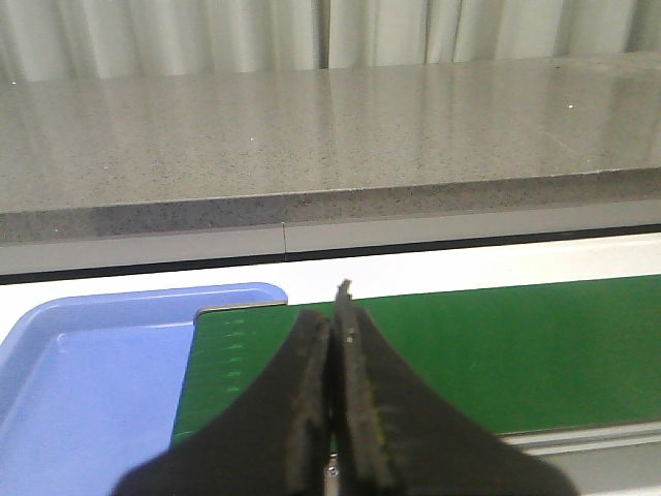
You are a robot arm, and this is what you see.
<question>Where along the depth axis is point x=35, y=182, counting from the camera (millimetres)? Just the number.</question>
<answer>630</answer>
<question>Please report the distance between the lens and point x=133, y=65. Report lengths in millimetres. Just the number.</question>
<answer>1098</answer>
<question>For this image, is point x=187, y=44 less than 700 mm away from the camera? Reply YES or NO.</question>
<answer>NO</answer>
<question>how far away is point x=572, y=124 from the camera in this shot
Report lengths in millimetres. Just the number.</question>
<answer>762</answer>
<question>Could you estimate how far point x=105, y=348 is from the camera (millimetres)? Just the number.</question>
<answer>501</answer>
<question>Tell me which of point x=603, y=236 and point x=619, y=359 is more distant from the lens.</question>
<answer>point x=603, y=236</answer>
